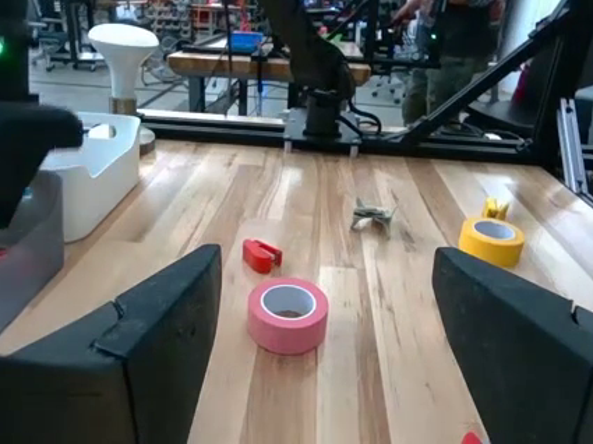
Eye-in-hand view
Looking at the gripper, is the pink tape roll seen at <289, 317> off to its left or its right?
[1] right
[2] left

[2]

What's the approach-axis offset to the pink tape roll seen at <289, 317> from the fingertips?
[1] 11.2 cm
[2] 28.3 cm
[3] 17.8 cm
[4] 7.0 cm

[3]

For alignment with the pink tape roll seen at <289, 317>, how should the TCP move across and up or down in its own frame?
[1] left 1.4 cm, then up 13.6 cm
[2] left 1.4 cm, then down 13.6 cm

[2]

